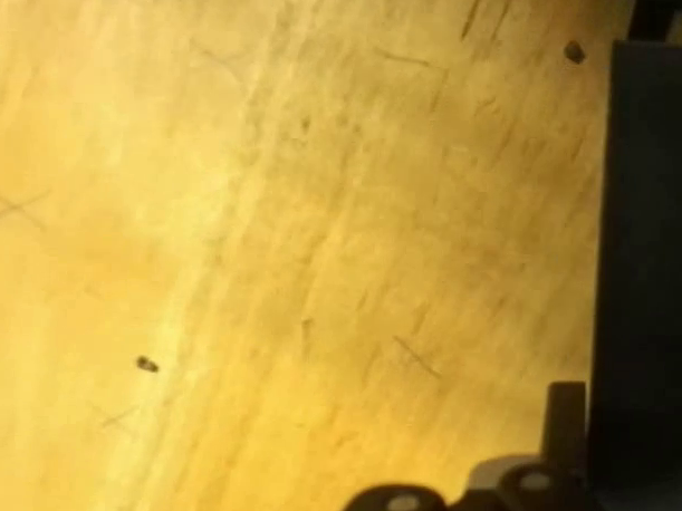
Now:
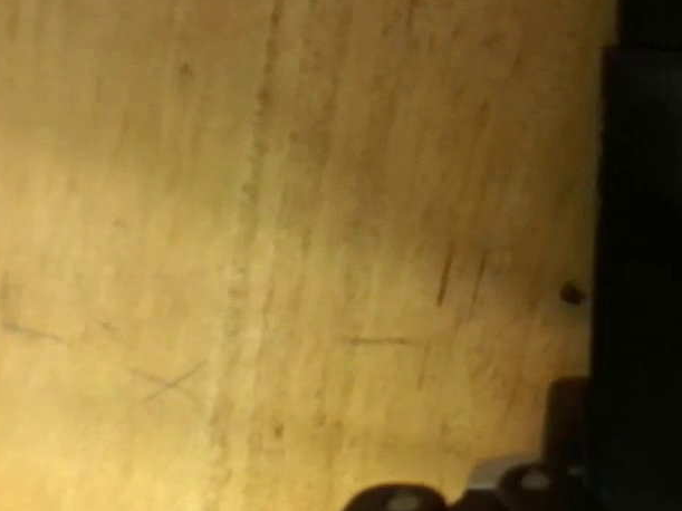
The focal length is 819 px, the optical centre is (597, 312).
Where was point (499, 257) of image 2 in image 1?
[520, 7]
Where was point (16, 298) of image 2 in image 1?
out of view
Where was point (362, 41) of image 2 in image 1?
out of view
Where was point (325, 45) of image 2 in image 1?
out of view
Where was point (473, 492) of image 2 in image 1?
on the gripper
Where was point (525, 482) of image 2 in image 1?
on the gripper
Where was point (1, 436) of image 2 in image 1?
[67, 82]
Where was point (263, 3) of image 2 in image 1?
out of view
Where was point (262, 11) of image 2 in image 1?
out of view
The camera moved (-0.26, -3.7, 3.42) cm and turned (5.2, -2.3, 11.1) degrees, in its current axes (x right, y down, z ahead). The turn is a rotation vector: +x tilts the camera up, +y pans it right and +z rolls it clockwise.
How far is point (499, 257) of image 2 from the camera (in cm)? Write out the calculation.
Same point in image 1: (520, 7)
Lens distortion: small
Without the rotation = (520, 7) rotated by (-5.2, 2.3, -11.1) degrees = (506, 106)
Shift in y = 106 - 257 = -151 px
Pixels from centre = 106 - 312 = -206 px
Depth = (focal length · move down - pixels from centre · move ahead) / shift = (819 · (-3.7) - (-206) · 3.42) / (-151) = (-3030.3 - (-704.52)) / (-151) = -2325.78 / (-151) = 15.4 cm
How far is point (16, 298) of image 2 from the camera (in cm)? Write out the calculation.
Same point in image 1: out of view, so can't triangulate
Depth by eye ≈ 15.3 cm
